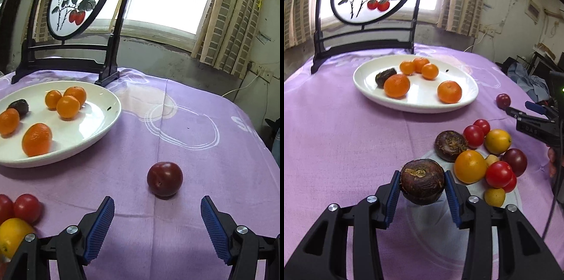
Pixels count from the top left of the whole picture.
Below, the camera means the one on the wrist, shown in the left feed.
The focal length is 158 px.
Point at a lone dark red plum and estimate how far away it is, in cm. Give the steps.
Position in the image: (165, 179)
Edges: (146, 179), (183, 179)
Span in pixels = 183 − 146 = 37 px
Actual span ≈ 3.8 cm
Distance from the camera = focal length × actual span / span in pixels = 158 × 3.8 / 37 = 16.2 cm
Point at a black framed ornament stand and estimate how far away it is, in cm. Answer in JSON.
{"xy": [68, 45], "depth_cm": 30.6}
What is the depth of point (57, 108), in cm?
20.3
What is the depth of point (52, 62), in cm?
34.1
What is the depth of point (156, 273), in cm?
10.9
